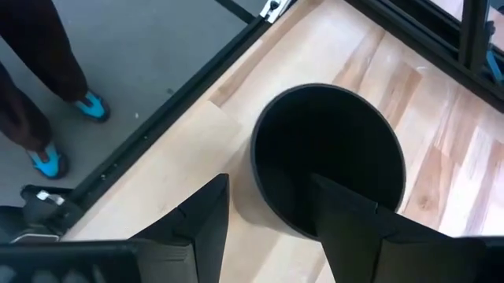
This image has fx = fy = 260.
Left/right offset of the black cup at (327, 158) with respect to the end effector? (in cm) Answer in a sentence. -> The sideways correction needed to align the end effector with the black cup at (327, 158) is 4.1cm to the right.
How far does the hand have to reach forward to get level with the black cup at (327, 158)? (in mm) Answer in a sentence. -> Along the tool axis, the black cup at (327, 158) sits beyond the tool tip by 63mm.
